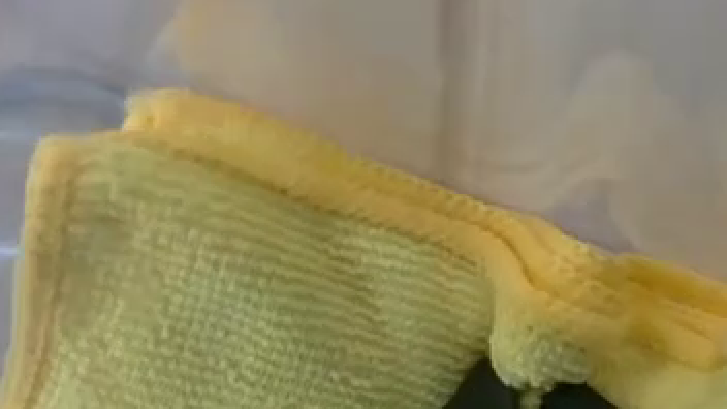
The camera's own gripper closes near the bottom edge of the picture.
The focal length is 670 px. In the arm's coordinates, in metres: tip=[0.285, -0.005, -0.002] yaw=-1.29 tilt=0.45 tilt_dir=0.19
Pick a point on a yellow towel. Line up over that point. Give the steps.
Yellow towel: at (542, 350)
Spot straight below the gripper: (522, 391)
Offset right in the image ≈ 0.001 m
Offset up in the image ≈ 0.007 m
Image right, in the arm's axes = (cos(yaw), sin(yaw)) = (cos(-1.29), sin(-1.29)) = (0.277, -0.961)
Image up, in the arm's axes = (-sin(yaw), cos(yaw)) = (0.961, 0.277)
Move = offset right × image right + offset up × image up = 0.001 × (0.277, -0.961) + 0.007 × (0.961, 0.277) = (0.007, 0.001) m
Goal = tip + move = (0.285, -0.005) + (0.007, 0.001) = (0.292, -0.004) m
Distance to move = √(0.007² + 0.001²) = 0.007 m
Lined up before moving (within 0.02 m)? 0.007 < 0.02, so yes
